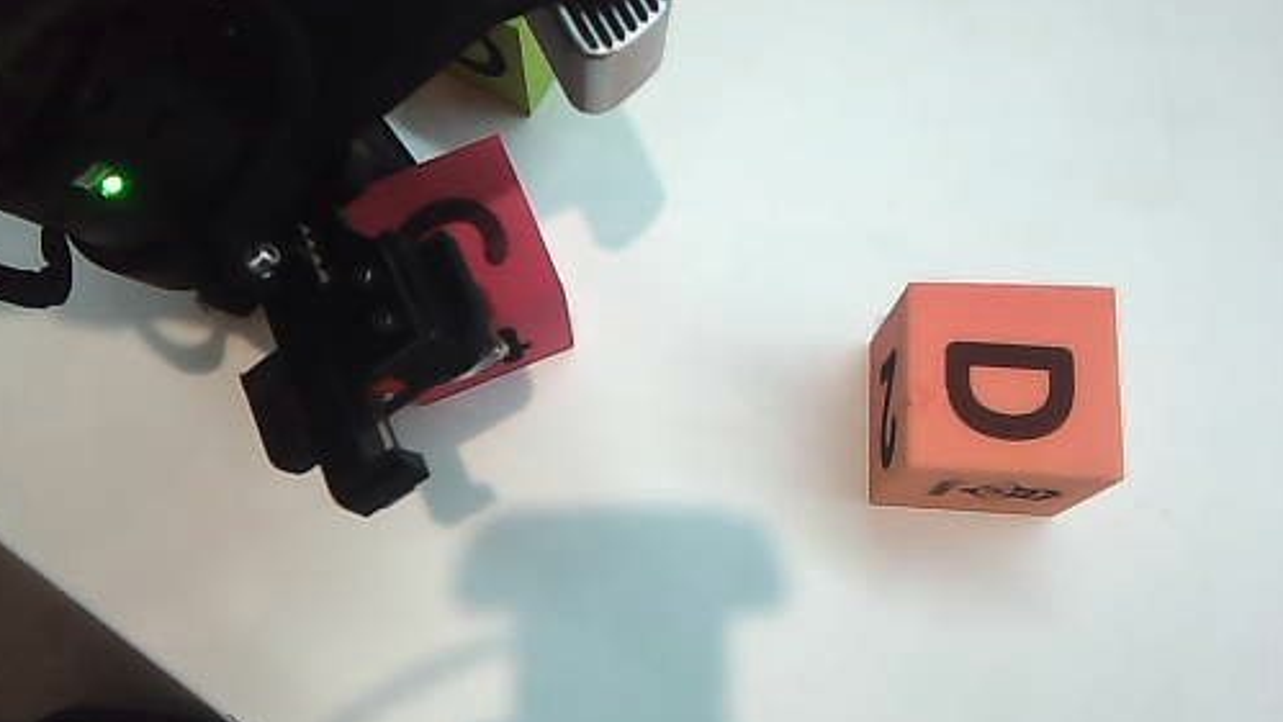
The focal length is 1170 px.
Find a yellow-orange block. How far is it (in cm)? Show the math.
Position in the image: (993, 378)
Opposite edges: (870, 399), (1119, 399)
Size in the image = 1119 - 870 = 249 px
Actual size ≈ 6.3 cm
Depth = focal length × actual size / size in the image = 1170 × 6.3 / 249 = 29.6 cm
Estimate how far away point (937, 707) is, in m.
0.32
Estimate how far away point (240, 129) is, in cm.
22.0
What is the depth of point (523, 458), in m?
0.35
